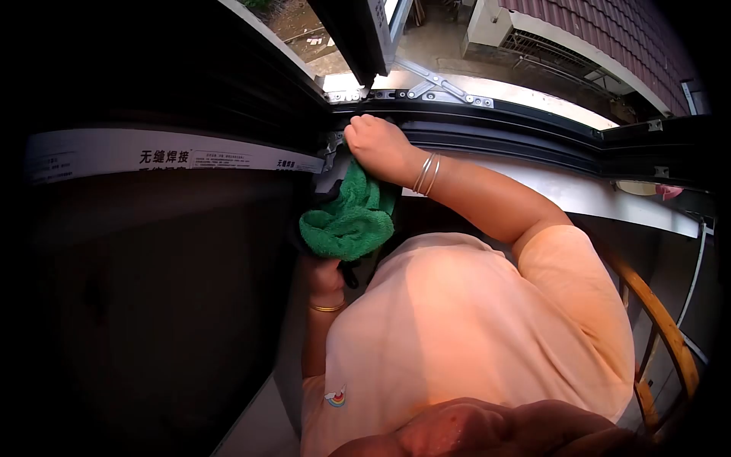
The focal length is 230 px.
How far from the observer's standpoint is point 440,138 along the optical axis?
39.6 cm

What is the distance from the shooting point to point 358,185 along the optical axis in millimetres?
328

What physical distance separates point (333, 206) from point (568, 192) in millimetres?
502

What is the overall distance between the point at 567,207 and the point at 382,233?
44.2 cm

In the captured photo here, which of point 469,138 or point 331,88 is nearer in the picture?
point 469,138

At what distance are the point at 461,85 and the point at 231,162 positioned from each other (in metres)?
0.444

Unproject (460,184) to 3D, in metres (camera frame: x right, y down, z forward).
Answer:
(0.112, -0.060, 0.287)

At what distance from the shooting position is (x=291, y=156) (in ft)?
0.957

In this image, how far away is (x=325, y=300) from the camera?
336 millimetres

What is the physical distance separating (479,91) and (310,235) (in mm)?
429

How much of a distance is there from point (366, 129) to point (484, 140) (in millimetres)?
229

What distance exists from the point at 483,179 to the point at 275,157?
0.264 m

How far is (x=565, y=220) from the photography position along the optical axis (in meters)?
0.232

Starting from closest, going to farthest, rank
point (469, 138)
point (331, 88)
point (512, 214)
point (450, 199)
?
point (512, 214), point (450, 199), point (469, 138), point (331, 88)

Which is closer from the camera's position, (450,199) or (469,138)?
(450,199)

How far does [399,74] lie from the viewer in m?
0.407

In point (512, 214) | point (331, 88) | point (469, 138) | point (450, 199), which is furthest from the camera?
point (331, 88)

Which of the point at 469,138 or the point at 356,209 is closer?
the point at 356,209

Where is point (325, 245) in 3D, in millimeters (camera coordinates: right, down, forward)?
(-54, 16, 250)

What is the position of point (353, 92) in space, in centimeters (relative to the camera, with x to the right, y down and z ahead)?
(-3.9, -25.1, 37.2)

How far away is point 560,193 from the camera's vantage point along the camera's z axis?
1.274 ft

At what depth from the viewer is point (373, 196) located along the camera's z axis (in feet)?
1.127

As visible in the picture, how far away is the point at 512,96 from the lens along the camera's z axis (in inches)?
14.85
